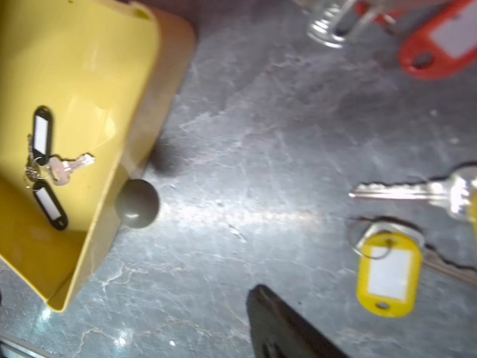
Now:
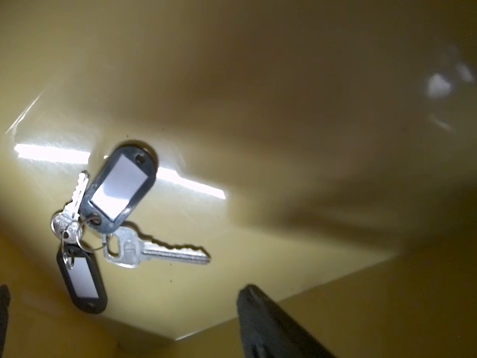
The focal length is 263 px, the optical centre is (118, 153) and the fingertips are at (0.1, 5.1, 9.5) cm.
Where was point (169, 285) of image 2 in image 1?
[89, 190]
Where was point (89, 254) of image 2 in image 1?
[45, 184]
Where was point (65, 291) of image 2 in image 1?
[45, 218]
